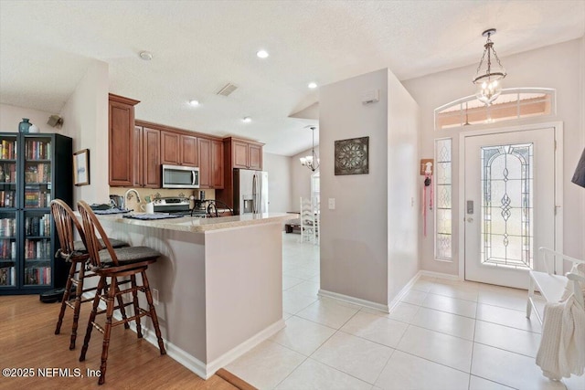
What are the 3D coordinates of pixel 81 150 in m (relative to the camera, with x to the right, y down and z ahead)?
(-2.60, -0.55, 3.30)

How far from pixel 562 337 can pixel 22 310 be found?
15.3ft

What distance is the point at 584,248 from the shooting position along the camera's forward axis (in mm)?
2908

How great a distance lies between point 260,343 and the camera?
2.15 metres

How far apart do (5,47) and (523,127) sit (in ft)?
19.0

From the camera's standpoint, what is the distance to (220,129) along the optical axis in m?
5.57

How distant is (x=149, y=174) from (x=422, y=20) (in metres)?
4.54

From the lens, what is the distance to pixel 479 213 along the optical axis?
3557 millimetres

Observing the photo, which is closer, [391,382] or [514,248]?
[391,382]

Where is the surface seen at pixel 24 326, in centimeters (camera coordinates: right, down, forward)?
(-249, 122, 248)

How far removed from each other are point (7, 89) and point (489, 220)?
647cm

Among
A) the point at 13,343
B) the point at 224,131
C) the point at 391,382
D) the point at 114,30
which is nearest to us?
the point at 391,382

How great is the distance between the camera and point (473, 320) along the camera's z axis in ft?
8.36

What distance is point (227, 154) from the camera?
235 inches

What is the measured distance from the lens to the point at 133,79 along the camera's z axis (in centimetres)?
359

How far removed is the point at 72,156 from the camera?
357cm

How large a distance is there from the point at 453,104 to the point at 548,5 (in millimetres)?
1349

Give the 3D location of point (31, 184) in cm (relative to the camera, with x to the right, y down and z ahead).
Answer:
(-335, -13, 344)

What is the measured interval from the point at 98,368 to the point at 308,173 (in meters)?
7.11

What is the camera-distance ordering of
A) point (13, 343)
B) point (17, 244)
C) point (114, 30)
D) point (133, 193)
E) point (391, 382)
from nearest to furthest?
point (391, 382) < point (13, 343) < point (114, 30) < point (17, 244) < point (133, 193)

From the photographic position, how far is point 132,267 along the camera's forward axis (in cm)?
185

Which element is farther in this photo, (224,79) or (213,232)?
(224,79)

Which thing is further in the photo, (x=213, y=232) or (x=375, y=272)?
(x=375, y=272)
